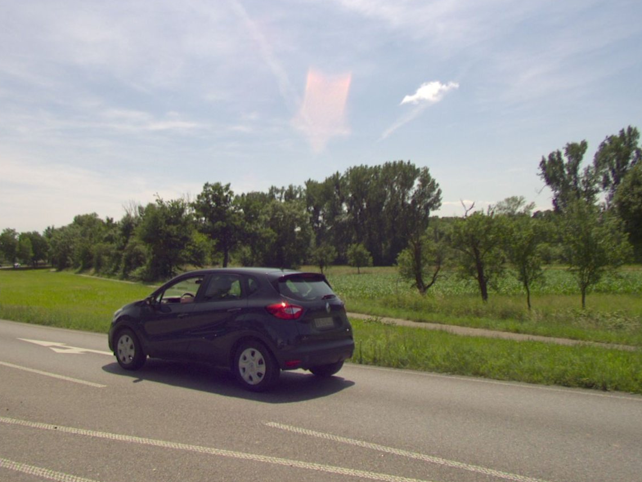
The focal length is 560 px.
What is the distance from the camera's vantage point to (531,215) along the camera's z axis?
82.1ft

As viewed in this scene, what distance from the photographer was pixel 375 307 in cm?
668

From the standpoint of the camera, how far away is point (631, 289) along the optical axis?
38543 millimetres

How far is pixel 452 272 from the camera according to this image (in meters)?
25.4

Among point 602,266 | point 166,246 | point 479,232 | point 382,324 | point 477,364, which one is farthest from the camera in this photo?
point 166,246

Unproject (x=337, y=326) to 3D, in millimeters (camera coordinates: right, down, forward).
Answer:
(173, 939, 6384)

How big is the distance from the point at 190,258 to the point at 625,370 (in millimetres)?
53495

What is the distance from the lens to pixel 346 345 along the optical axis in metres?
6.30

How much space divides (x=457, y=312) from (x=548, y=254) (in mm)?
5339

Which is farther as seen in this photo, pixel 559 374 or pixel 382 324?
pixel 559 374

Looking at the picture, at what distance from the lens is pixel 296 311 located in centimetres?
659

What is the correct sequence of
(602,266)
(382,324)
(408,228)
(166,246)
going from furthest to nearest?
(166,246) → (408,228) → (602,266) → (382,324)

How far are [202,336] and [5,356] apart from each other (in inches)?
188

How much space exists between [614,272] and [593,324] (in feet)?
22.2

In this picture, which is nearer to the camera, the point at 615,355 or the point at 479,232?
the point at 615,355

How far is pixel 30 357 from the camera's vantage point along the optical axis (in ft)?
30.9

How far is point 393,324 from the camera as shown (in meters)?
7.10

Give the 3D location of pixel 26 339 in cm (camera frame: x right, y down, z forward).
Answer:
(-690, 225, 1226)

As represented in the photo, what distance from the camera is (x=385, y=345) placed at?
6.84m

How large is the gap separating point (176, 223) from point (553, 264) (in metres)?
44.0

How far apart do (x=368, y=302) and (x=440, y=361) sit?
9.54 ft

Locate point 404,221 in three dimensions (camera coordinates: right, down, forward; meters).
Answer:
(3.91, -0.87, 27.98)

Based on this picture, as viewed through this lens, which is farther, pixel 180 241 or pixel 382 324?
pixel 180 241
